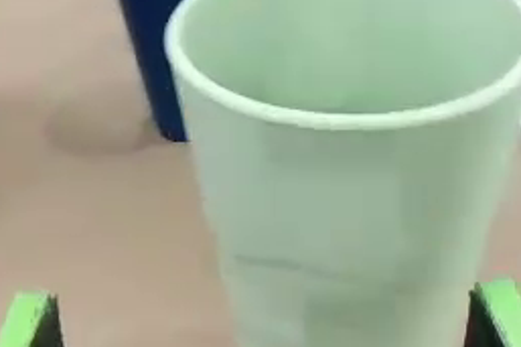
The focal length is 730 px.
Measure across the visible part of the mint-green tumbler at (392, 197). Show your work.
Actual span ~ 7.3 cm
Edge pixels: (215, 239), (507, 171)
Span in the image = sqrt((507 - 215)**2 + (239 - 171)**2) = 300 px
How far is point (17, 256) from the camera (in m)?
0.334
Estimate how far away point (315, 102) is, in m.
0.220
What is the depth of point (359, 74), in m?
0.215
